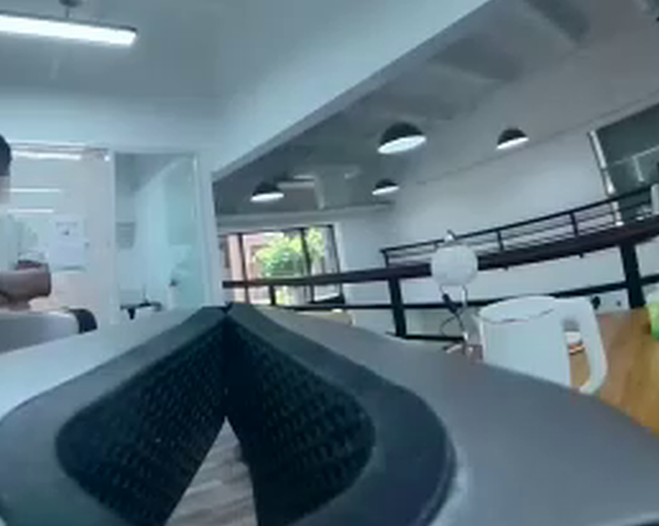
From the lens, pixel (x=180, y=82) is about 3.64 metres away.
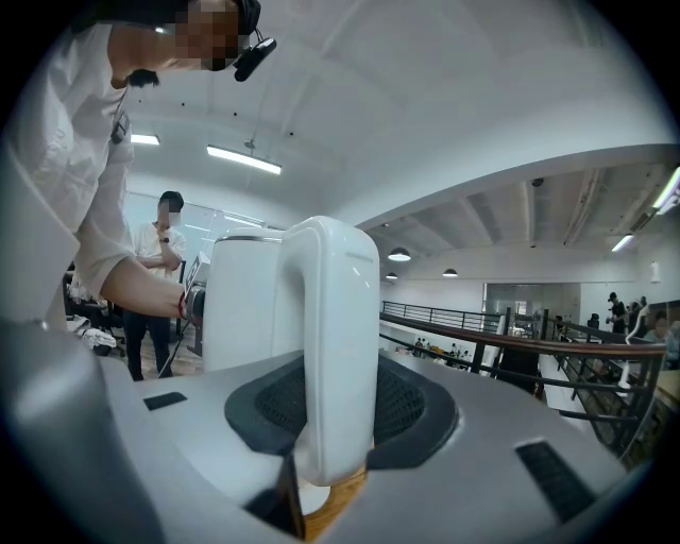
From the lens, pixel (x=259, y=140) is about 2.36 metres away.
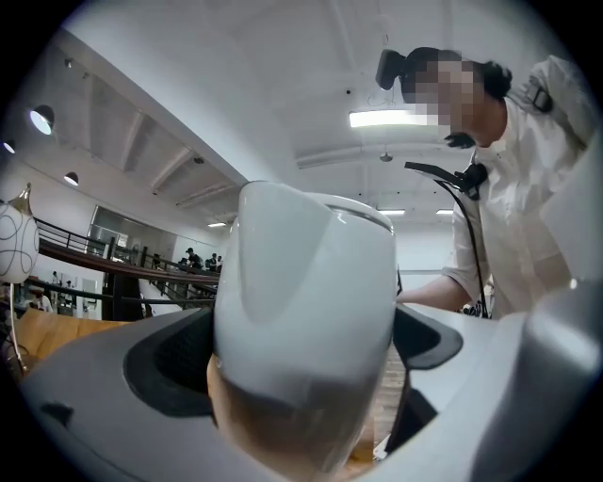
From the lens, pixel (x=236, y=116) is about 1.35 metres away.
